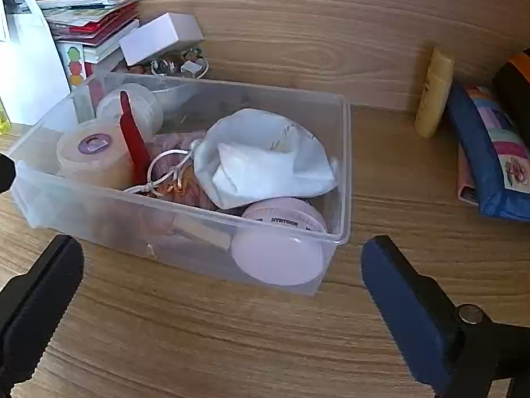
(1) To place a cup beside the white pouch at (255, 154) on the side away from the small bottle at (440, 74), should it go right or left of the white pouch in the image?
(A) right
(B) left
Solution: (B)
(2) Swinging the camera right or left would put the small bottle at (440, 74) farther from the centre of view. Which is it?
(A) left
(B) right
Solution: (A)
